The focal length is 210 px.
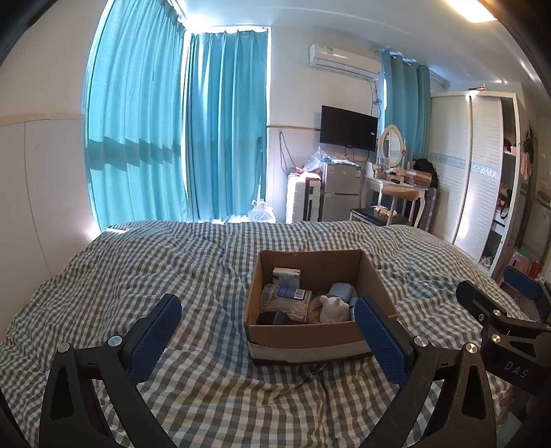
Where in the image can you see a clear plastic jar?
[284,300]

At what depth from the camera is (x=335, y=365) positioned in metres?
0.292

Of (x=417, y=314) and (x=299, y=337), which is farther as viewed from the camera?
(x=417, y=314)

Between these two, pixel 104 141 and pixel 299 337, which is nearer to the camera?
pixel 299 337

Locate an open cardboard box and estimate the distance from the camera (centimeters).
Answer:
[303, 339], 25.7 centimeters

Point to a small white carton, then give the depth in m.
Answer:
[286,276], 0.405 m

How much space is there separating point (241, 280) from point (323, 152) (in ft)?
6.603

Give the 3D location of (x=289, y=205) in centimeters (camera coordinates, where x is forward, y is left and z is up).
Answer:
(219.5, -22.4, 32.3)

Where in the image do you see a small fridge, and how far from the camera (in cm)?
(339, 196), 205.2 cm

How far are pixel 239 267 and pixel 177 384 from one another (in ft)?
1.185

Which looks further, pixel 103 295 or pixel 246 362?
pixel 103 295

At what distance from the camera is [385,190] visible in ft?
4.641

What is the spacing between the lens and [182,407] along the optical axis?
0.161 meters

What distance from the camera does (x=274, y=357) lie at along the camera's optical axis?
11.09 inches

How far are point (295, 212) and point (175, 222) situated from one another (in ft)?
4.767

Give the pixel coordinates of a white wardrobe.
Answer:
[482,172]

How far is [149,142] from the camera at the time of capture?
1286 mm

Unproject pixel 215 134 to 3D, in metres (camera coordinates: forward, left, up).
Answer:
(2.138, 0.585, 1.143)

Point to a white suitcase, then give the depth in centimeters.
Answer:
[303,200], 200.1 centimeters

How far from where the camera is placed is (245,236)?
672 millimetres

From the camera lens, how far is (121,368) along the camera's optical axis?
49mm

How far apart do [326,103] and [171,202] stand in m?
1.956

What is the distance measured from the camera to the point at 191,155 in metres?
2.140
